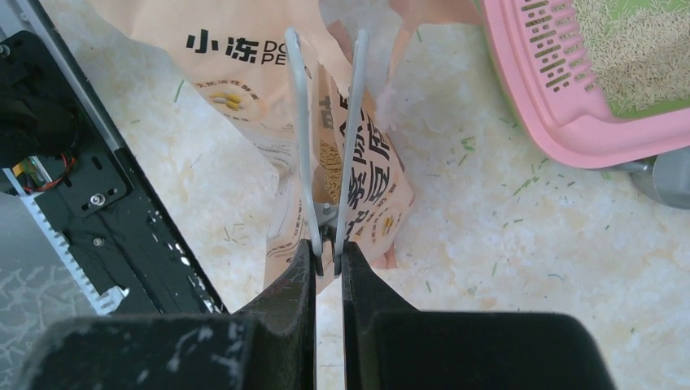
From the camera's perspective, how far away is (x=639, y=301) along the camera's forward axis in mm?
418

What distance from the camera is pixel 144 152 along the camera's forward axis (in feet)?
1.29

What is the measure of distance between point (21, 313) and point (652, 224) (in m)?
0.75

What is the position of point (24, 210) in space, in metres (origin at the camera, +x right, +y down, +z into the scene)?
(-0.367, 0.014, 0.398)

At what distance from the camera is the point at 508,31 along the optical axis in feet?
0.97

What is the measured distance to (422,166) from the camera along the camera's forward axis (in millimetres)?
396

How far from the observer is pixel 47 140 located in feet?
1.12

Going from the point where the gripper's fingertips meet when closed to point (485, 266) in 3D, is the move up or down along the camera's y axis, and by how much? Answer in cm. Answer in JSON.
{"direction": "down", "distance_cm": 6.0}

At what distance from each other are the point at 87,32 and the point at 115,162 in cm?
14.4

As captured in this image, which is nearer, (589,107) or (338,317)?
(589,107)

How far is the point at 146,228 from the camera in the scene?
40.3 centimetres

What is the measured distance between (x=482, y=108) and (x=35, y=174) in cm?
50.2

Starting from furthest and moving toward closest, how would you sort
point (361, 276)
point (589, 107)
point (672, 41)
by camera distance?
1. point (672, 41)
2. point (589, 107)
3. point (361, 276)

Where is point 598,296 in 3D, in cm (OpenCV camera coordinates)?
(30.3, 11.9, 41.7)

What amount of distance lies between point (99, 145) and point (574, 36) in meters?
0.48

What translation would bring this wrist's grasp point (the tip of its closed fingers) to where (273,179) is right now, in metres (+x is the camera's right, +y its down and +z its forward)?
(-0.077, -0.041, 0.250)

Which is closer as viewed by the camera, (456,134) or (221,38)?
(221,38)

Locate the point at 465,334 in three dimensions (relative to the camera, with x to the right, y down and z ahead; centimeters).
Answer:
(1.1, 1.3, 3.3)

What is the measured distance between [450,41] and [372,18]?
88 millimetres

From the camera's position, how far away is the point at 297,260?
0.384 ft

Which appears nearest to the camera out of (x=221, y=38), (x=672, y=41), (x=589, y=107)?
(x=221, y=38)

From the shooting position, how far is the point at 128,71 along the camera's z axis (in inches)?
15.08

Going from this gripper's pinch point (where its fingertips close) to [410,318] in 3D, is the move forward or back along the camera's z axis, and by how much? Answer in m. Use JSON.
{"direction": "back", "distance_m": 0.115}

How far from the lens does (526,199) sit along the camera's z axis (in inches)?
15.80

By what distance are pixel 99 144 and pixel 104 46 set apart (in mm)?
106

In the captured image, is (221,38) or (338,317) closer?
(221,38)

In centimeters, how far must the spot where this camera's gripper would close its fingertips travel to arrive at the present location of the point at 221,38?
11.2
